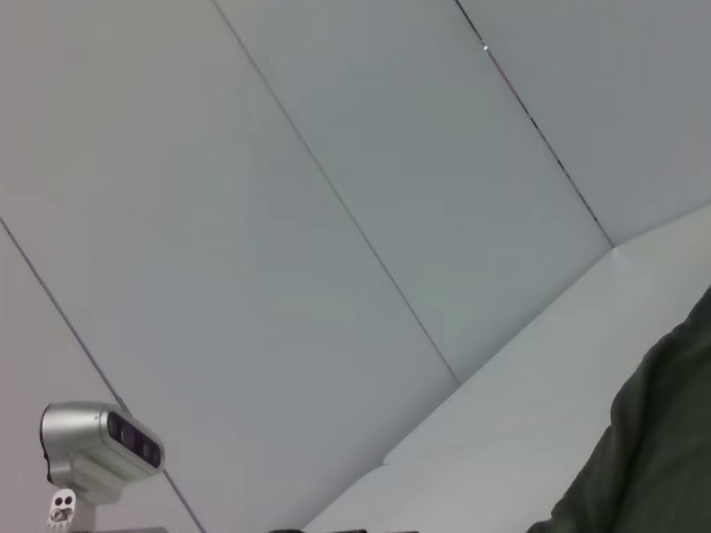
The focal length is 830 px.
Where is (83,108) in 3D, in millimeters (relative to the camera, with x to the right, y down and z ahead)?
(-315, -184, 973)

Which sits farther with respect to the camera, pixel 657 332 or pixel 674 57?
pixel 674 57

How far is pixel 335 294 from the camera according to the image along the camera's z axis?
41.45 inches

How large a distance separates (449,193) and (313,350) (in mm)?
332

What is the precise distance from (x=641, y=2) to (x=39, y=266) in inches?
32.14

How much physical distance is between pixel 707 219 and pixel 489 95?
375 millimetres

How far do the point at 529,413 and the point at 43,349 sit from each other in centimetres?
49.1

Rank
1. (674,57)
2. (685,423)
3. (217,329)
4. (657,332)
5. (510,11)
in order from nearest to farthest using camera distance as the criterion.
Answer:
(685,423) → (657,332) → (217,329) → (674,57) → (510,11)

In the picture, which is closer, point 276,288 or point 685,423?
point 685,423

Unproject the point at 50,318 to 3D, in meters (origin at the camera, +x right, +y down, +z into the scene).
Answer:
(-0.317, 0.054, 0.878)

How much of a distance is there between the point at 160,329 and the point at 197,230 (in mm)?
132

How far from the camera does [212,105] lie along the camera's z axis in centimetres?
105.7

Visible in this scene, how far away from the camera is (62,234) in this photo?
2.999 feet

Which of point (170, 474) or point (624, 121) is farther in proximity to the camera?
point (624, 121)

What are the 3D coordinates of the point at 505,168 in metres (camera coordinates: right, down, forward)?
(0.225, -0.147, 1.249)

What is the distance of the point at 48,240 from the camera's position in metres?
0.905

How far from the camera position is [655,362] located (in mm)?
666

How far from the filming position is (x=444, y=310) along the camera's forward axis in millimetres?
1125

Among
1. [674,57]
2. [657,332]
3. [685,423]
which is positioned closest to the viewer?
[685,423]

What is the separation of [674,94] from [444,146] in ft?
1.041

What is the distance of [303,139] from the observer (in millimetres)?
1107

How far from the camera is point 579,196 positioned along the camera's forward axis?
1.298 meters

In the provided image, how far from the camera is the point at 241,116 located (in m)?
1.072
